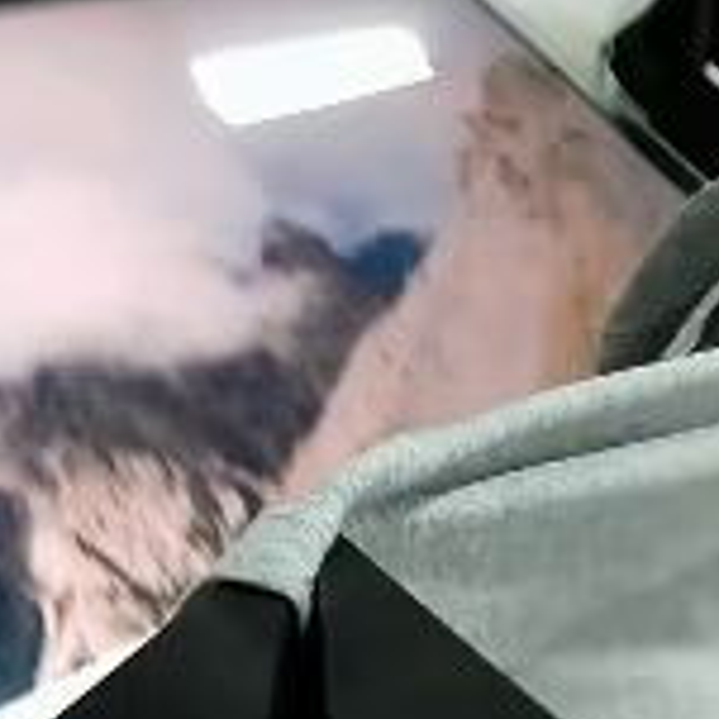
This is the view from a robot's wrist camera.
(1) Could you tell me how far apart the point at (x=249, y=64) and the point at (x=330, y=164) really are? (in cm) Format: JSON
Solution: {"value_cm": 14.0}
(2) I'm checking: the point at (x=226, y=359) further than 40 cm from the camera? Format: JSON
Solution: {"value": true}
(3) Tell me the distance between the point at (x=273, y=83) and the point at (x=21, y=2). (in cm) Format: JSON
Solution: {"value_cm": 23.9}
(4) How far does the camera sit from the point at (x=140, y=16)? (in cm) Format: JSON
Solution: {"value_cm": 107.6}
(5) How much distance separates the camera from the point at (x=249, y=64)? (in cm) Format: JSON
Solution: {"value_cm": 108.6}
(6) Need depth of the point at (x=330, y=164) from the camera. (in cm) Format: JSON
Solution: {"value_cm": 103.3}
(7) I need to know if the point at (x=21, y=2) is closer than 300 cm to the camera. Format: JSON
Solution: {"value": true}
